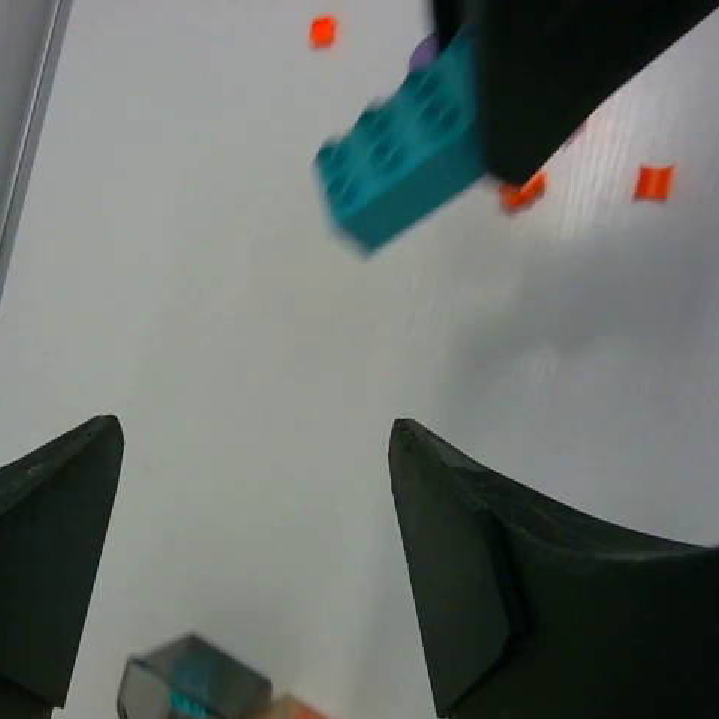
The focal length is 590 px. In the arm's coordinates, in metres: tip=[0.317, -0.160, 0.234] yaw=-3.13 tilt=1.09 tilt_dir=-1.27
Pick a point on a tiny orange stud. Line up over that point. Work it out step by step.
Tiny orange stud: at (322, 26)
Spot straight below the gripper: (454, 439)
Error right in the picture ~ -0.075 m
Error up in the picture ~ 0.294 m
Picture right, in the arm's axes = (cos(yaw), sin(yaw)) = (cos(-3.13), sin(-3.13)) = (-1.000, -0.012)
Picture up, in the arm's axes = (-sin(yaw), cos(yaw)) = (0.012, -1.000)
Move = error right * picture right + error up * picture up = -0.075 * (-1.000, -0.012) + 0.294 * (0.012, -1.000) = (0.079, -0.293) m
Goal = tip + move = (0.317, -0.160) + (0.079, -0.293) = (0.396, -0.453) m
Distance to move = sqrt(0.079**2 + (-0.293)**2) = 0.303 m
Lined up before moving (within 0.02 m)? 0.303 >= 0.02, so no
